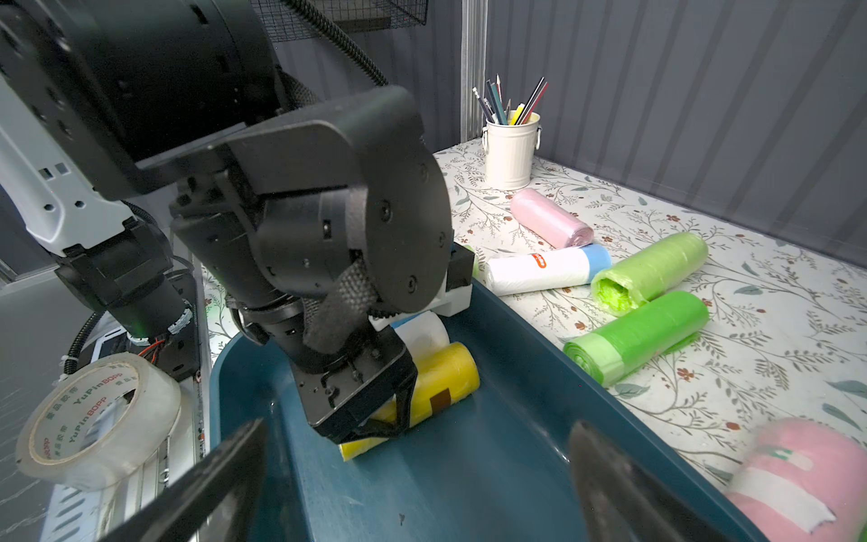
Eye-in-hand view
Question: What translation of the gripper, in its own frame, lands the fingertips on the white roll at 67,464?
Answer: Left: 27.5 cm / down: 14.6 cm / forward: 8.2 cm.

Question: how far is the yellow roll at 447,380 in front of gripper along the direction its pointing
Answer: 13.2 cm.

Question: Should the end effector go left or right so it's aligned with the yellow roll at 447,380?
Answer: Right.

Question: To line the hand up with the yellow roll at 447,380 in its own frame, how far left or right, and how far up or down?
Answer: Right: 2.1 cm / down: 11.2 cm.

